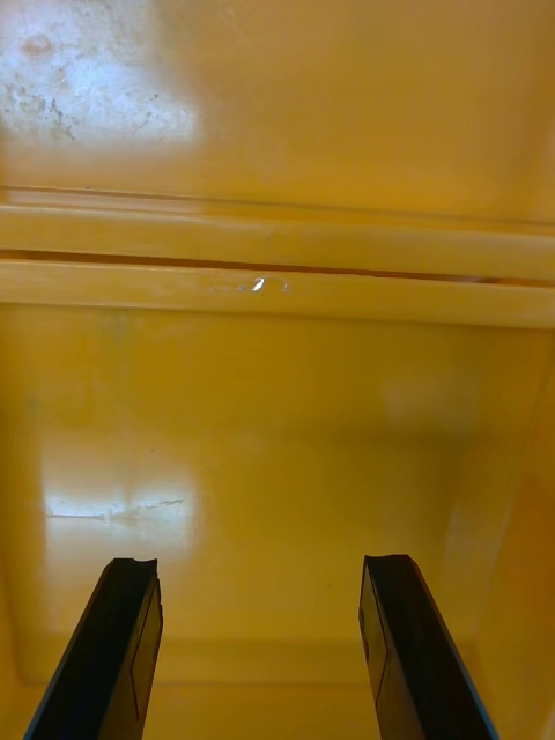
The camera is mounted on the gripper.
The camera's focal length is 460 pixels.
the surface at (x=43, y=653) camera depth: 0.30 metres.
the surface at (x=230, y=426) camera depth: 0.24 metres.
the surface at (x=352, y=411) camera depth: 0.24 metres.
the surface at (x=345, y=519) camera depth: 0.27 metres.
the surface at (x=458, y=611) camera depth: 0.29 metres.
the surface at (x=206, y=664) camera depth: 0.30 metres.
